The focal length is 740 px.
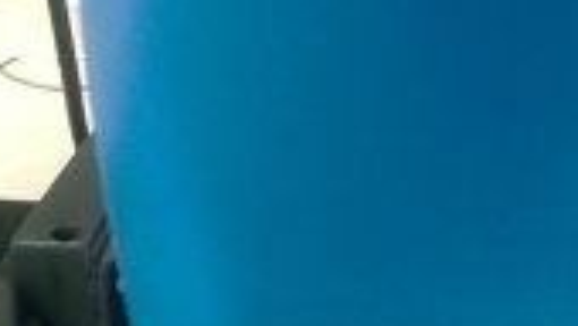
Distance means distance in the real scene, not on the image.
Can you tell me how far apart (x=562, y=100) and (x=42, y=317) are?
5.9cm

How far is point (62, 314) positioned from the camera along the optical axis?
0.079 meters

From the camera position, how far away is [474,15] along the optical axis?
0.131ft

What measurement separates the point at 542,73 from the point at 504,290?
15 millimetres

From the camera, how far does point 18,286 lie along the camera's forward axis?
0.260 ft

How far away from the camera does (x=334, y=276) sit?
5.0 cm

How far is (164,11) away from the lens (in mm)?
44

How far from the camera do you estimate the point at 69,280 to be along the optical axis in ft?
0.258

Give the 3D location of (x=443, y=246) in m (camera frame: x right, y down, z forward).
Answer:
(0.010, 0.005, 0.047)

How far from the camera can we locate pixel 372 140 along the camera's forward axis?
0.145 feet

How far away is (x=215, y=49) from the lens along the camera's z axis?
0.044 meters

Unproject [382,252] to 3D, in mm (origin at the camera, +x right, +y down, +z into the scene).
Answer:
(6, 6, 48)

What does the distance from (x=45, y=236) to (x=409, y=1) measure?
55 mm

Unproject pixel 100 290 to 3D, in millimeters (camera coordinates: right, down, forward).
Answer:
(-20, 13, 79)

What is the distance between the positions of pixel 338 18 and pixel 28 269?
0.053 metres

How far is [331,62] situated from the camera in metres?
0.042
